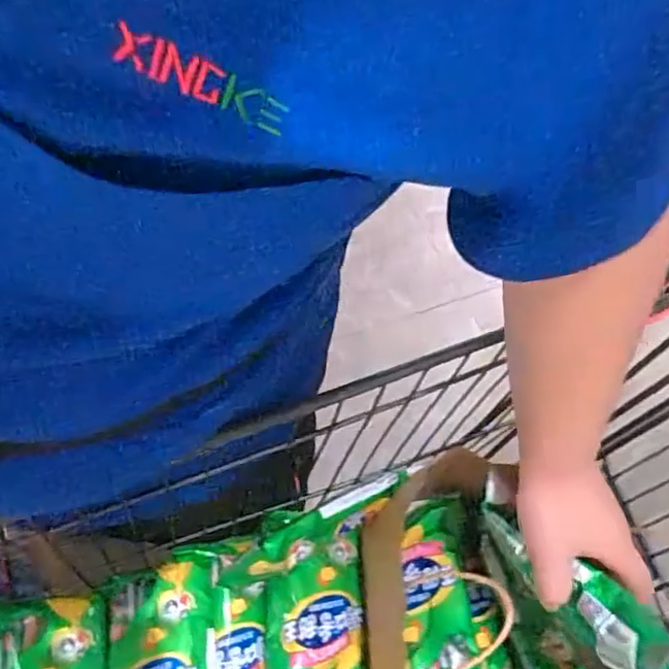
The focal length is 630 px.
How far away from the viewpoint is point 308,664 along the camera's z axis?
54.2cm

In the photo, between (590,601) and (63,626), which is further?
(63,626)

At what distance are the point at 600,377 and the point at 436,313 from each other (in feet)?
2.628

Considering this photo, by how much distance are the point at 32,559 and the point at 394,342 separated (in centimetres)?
77.5

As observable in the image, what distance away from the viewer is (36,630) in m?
0.528

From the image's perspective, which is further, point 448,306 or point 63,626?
point 448,306

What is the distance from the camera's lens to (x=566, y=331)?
1.324ft

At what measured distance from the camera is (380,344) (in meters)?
1.200

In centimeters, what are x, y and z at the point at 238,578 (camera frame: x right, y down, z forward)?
(-9.0, 23.1, 56.9)

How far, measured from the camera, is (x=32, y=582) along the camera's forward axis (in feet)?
1.784

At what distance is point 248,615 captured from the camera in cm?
58.3

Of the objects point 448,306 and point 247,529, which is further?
point 448,306

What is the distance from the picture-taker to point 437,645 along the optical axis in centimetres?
53.0

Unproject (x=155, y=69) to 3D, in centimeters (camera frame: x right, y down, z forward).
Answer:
(-4.4, -6.4, 16.2)

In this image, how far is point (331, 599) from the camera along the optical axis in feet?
1.895

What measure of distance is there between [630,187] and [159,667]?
51.6cm

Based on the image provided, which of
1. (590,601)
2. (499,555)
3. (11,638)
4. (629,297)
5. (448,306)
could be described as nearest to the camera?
(629,297)

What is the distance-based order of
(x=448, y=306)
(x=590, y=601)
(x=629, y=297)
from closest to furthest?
(x=629, y=297)
(x=590, y=601)
(x=448, y=306)

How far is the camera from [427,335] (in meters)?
1.192

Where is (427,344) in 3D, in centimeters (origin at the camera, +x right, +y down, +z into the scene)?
(17.4, 2.4, 119.1)

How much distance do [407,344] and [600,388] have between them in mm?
791

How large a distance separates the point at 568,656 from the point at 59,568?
1.561ft

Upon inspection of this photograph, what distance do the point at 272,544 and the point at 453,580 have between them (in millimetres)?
187
